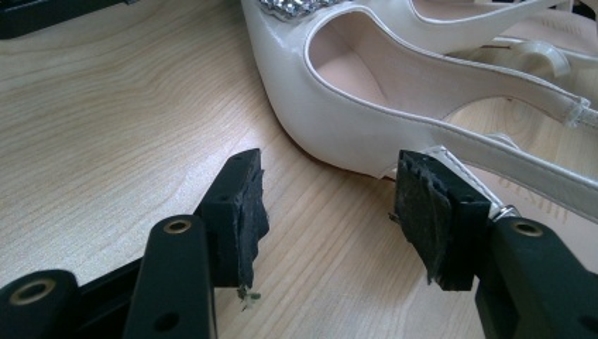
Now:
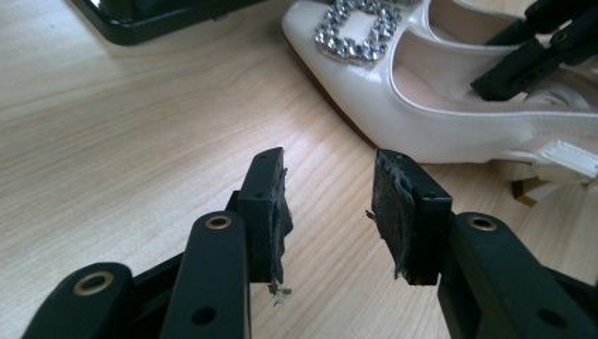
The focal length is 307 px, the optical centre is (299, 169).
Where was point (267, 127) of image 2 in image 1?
[196, 136]
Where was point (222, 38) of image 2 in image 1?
[136, 26]
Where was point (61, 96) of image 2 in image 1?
out of view
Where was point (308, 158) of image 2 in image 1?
hidden
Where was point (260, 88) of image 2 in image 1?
[186, 87]
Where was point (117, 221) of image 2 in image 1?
out of view
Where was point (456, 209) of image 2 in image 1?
hidden
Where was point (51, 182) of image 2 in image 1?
out of view
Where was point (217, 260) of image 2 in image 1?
on the gripper
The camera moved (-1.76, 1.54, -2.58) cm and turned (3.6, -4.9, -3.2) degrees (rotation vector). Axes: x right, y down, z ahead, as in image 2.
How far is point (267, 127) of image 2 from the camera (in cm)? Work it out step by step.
In image 1: (196, 136)
Lens distortion: small
Without the rotation = (196, 136) rotated by (-3.6, 4.9, 3.2) degrees = (226, 151)
Shift in x = 226 − 267 = -41 px
Pixels from centre = 226 − 299 = -73 px
Depth = (focal length × move right − pixels from centre × move ahead) / shift = (307 × (-1.76) − (-73) × (-2.58)) / (-41) = (-540.32 − 188.34) / (-41) = -728.66 / (-41) = 17.8 cm
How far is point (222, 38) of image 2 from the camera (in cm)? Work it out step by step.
In image 1: (136, 26)
Lens distortion: small
Without the rotation = (136, 26) rotated by (-3.6, 4.9, 3.2) degrees = (179, 46)
Shift in x = 179 − 222 = -43 px
Pixels from centre = 179 − 299 = -120 px
Depth = (focal length × move right − pixels from centre × move ahead) / shift = (307 × (-1.76) − (-120) × (-2.58)) / (-43) = (-540.32 − 309.6) / (-43) = -849.92 / (-43) = 19.8 cm
